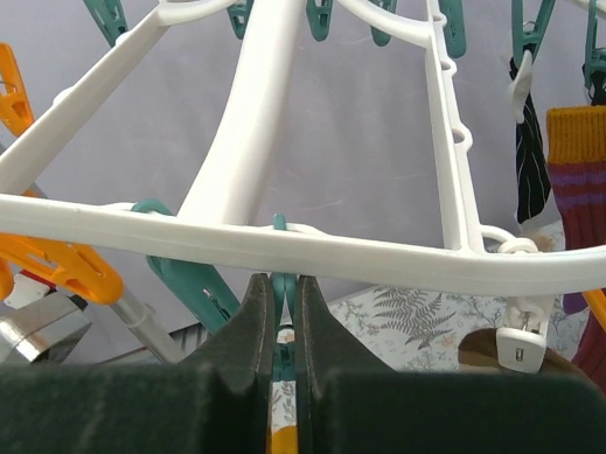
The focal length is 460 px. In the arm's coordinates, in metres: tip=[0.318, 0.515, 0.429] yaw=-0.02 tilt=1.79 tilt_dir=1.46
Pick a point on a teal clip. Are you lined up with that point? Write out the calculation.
Teal clip: pixel (283, 285)
Going straight down, the gripper lands at: (288, 285)
Gap right in the picture ≈ 0.004 m
Gap up in the picture ≈ -0.016 m
Picture right, in the arm's axes = (cos(yaw), sin(yaw)) = (cos(-0.02), sin(-0.02)) = (1.000, -0.020)
Picture up, in the arm's axes = (-sin(yaw), cos(yaw)) = (0.020, 1.000)
Move = gap right * picture right + gap up * picture up = 0.004 * (1.000, -0.020) + (-0.016) * (0.020, 1.000) = (0.004, -0.016) m
New position = tip + move = (0.318, 0.515) + (0.004, -0.016) = (0.322, 0.499) m
Distance to move = sqrt(0.004^2 + (-0.016)^2) = 0.016 m
Lined up (within 0.02 m)? 0.016 < 0.02, so yes
